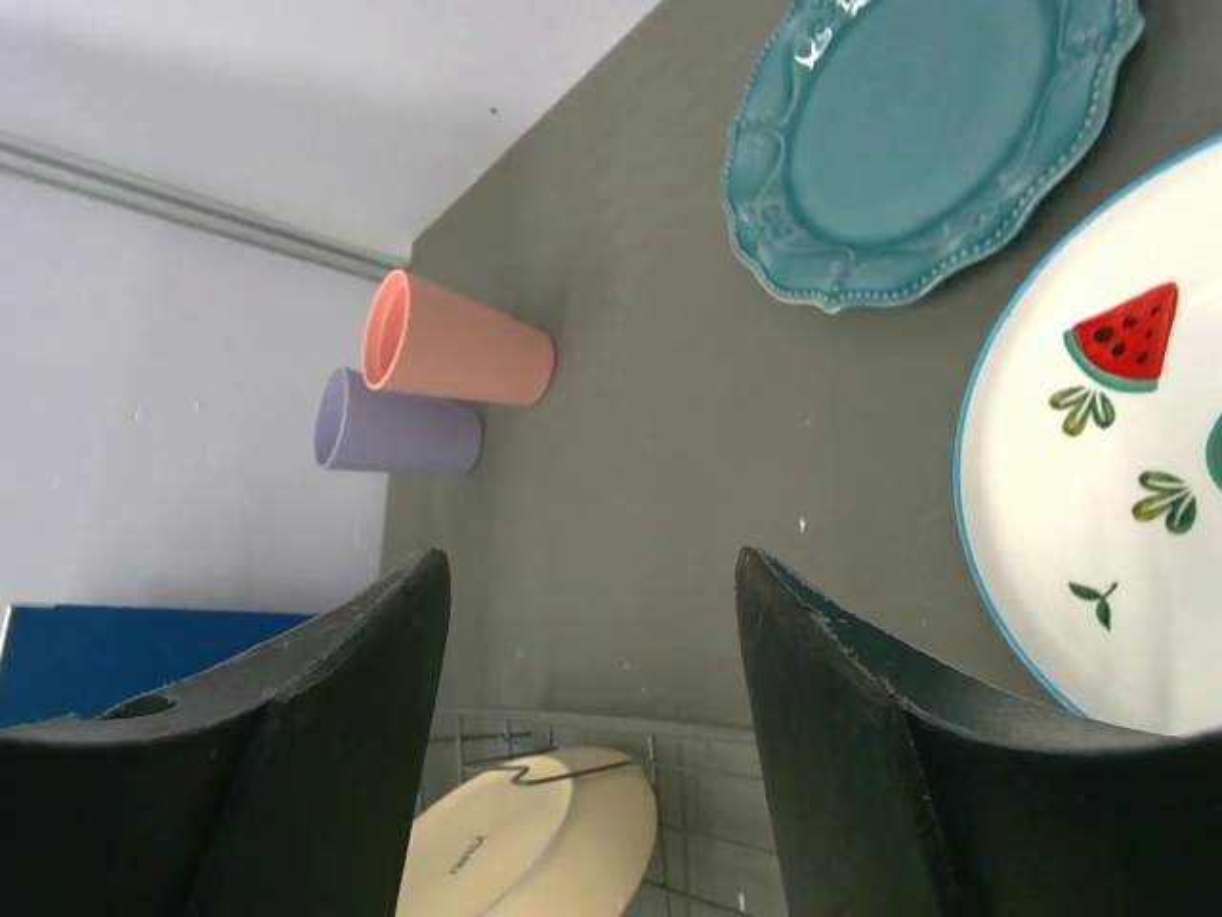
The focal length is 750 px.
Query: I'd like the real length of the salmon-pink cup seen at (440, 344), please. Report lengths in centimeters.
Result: 14.3 cm
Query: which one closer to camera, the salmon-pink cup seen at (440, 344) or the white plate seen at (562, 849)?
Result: the white plate
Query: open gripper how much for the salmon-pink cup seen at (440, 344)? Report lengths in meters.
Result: 0.074 m
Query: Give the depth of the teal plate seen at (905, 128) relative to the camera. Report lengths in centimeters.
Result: 34.7 cm
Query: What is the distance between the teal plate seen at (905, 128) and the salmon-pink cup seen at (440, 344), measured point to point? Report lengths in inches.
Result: 12.5 in
